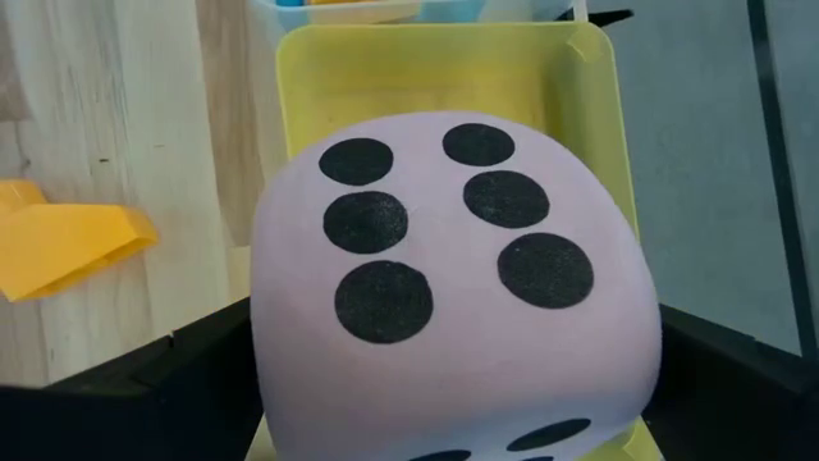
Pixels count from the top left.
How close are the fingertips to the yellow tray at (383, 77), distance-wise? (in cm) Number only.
19.4

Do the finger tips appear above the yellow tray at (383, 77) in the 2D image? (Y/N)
N

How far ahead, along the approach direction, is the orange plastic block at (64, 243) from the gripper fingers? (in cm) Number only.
9.3

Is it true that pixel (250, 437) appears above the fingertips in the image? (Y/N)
N

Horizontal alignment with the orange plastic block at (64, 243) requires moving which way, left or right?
left

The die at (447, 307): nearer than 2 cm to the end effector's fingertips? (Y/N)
N

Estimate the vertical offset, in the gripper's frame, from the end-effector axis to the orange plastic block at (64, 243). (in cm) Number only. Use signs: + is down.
2.1

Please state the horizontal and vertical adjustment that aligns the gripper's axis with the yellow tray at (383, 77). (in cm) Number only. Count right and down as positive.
[-2.7, -5.5]

